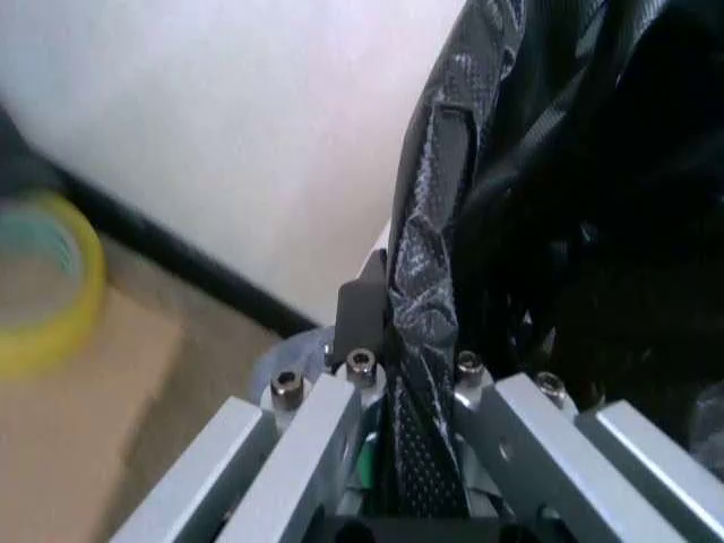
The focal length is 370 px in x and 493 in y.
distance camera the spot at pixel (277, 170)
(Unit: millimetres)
In this image, the depth of the spot at pixel (277, 170) is roughly 393 millimetres.

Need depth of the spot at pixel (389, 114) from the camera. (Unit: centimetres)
The estimated depth of the spot at pixel (389, 114) from the camera is 34.5 centimetres.

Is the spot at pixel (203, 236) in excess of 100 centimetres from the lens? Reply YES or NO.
NO

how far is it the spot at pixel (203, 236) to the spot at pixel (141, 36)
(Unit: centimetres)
The spot at pixel (203, 236) and the spot at pixel (141, 36) sit about 18.2 centimetres from each other.

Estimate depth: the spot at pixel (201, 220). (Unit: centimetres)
The camera sees the spot at pixel (201, 220) at a depth of 44.6 centimetres.

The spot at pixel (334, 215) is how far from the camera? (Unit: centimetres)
The depth of the spot at pixel (334, 215) is 41.8 centimetres.

